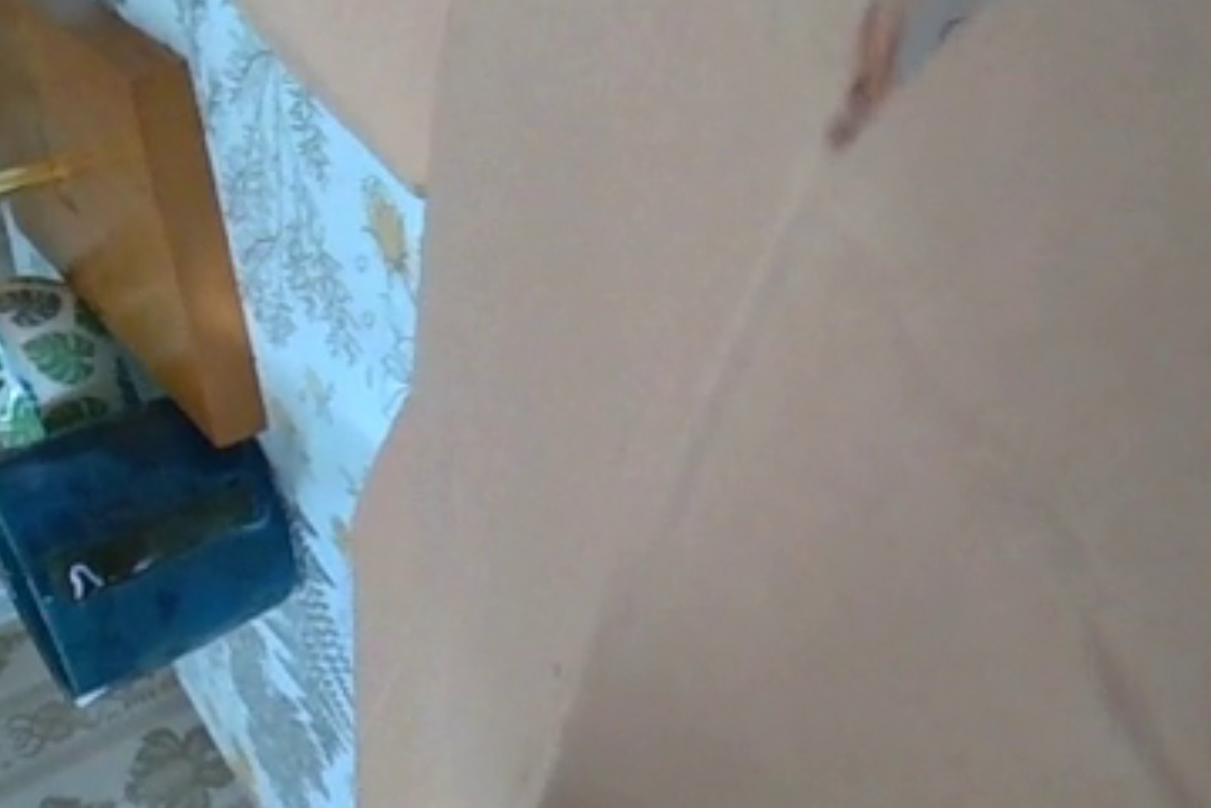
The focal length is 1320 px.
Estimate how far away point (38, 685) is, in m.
0.87
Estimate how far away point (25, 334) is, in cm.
47.6
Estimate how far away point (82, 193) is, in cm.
43.0
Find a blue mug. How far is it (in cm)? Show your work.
Pixel: (136, 557)
Endpoints: (91, 421), (189, 650)
Size in pixels = sqrt((189 - 91)**2 + (650 - 421)**2) = 249 px
True size ~ 8.2 cm
Depth = focal length * true size / size in pixels = 1320 * 8.2 / 249 = 43.5 cm
